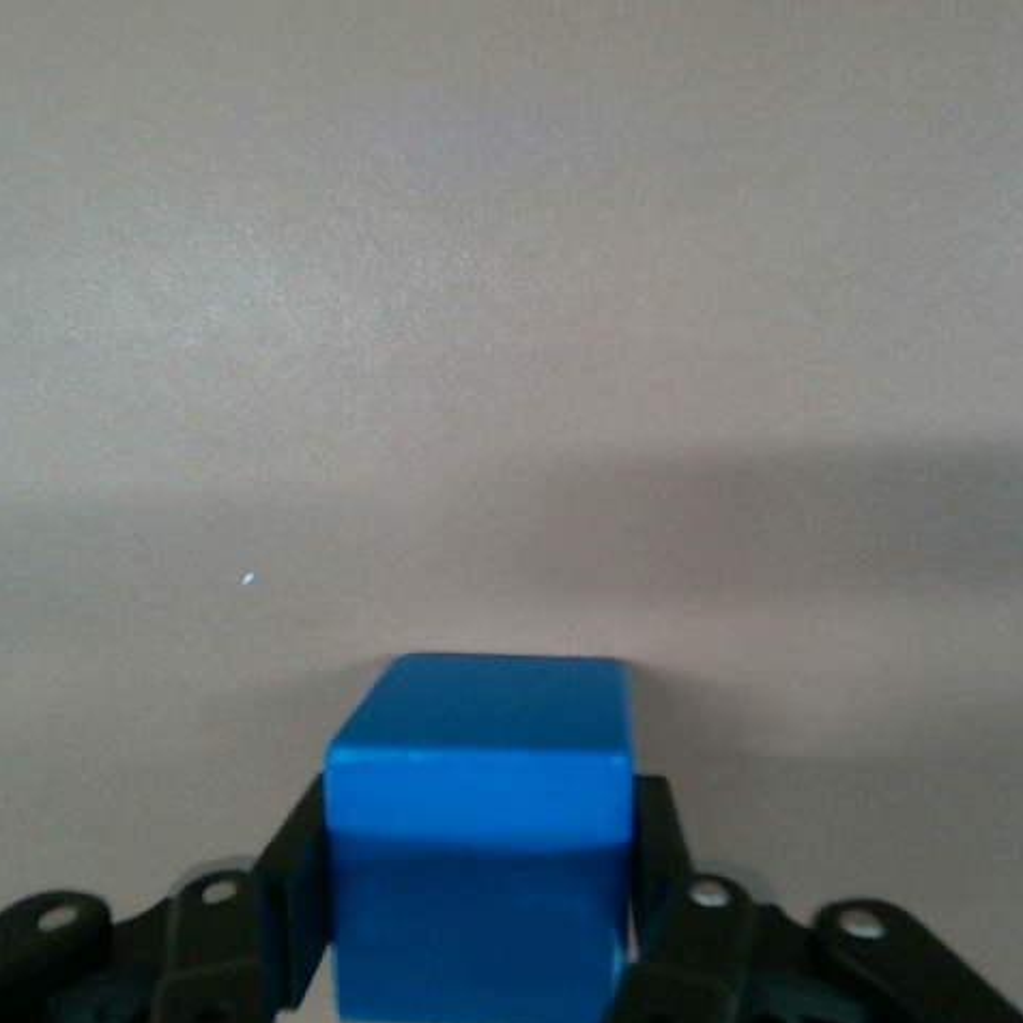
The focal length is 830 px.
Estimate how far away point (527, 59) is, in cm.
15.7
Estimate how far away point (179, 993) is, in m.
0.086
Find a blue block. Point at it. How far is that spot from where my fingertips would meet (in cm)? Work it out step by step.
Where the fingertips would meet: pixel (496, 821), depth ~ 16.4 cm
Blue block: pixel (482, 768), depth ~ 13.1 cm
Forward = object depth - fingertip depth = 13.1 - 16.4 = -3.3 cm
Right of the fingertips ~ 0.0 cm
Down from the fingertips ~ -2.0 cm
Total distance = sqrt(forward**2 + right**2 + down**2) = sqrt((-3.3)**2 + 0.0**2 + (-2.0)**2) = 3.9 cm
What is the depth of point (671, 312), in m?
0.161
